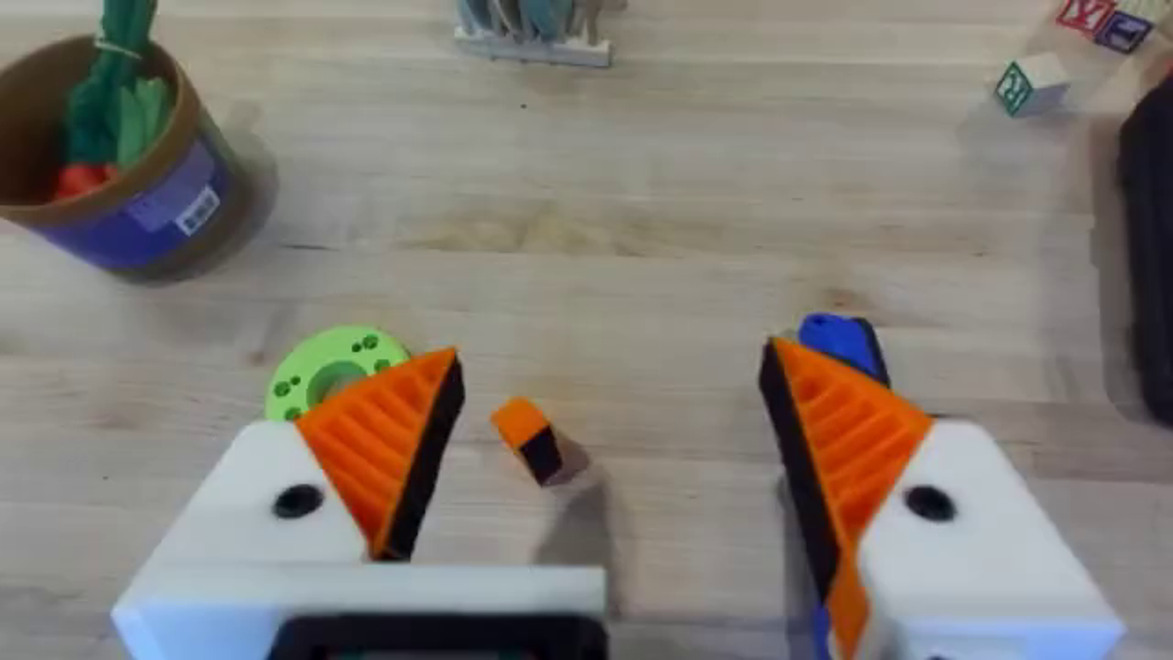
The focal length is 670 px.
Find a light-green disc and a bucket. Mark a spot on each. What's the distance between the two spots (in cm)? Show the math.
Light-green disc: pixel (349, 351), depth ≈ 41.1 cm
Bucket: pixel (143, 226), depth ≈ 40.9 cm
Difference across the image ≈ 14.6 cm
Depth difference = 41.1 - 40.9 = 0.2 cm
Distance = √(difference across the image² + depth difference²) = √(14.6² + 0.2²) = 14.6 cm
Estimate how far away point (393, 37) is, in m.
0.559
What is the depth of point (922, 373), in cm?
41.3
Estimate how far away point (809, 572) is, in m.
0.365
